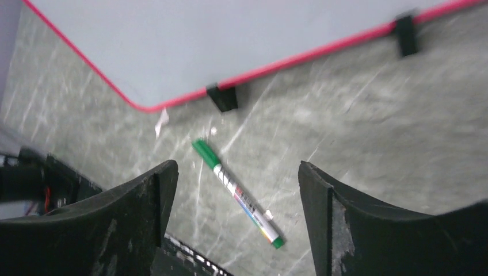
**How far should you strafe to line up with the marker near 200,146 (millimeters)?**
Close to 48 millimeters to the left.

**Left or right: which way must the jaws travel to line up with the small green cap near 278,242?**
From what I can see, right.

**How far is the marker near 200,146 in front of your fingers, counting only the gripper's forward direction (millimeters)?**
Roughly 88 millimeters ahead of the tips.

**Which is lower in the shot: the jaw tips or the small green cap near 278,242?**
The small green cap near 278,242 is lower in the shot.

